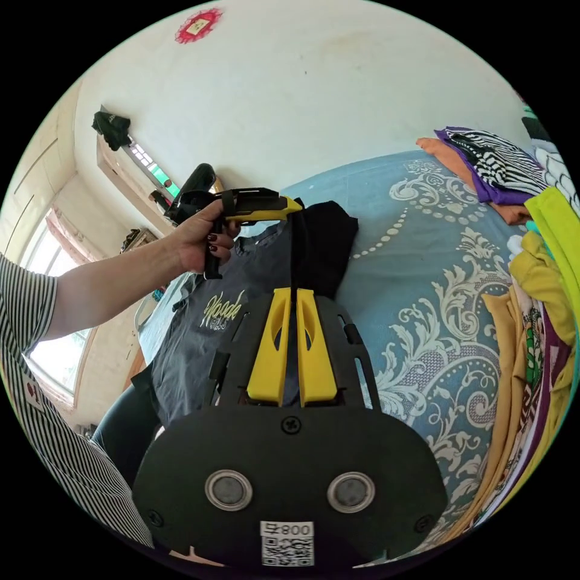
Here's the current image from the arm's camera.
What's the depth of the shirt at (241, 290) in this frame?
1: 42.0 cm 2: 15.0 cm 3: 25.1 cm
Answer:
1
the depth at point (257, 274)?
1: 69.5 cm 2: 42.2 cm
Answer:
2
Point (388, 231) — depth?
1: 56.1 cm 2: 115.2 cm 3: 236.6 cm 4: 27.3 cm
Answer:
4
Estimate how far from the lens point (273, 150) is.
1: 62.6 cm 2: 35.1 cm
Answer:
1
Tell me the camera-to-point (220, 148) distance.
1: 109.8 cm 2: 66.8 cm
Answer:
2
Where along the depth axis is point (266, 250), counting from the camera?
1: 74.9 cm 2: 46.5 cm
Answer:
2
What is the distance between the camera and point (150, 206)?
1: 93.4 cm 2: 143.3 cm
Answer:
2
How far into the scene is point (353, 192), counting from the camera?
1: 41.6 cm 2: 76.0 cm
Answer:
1
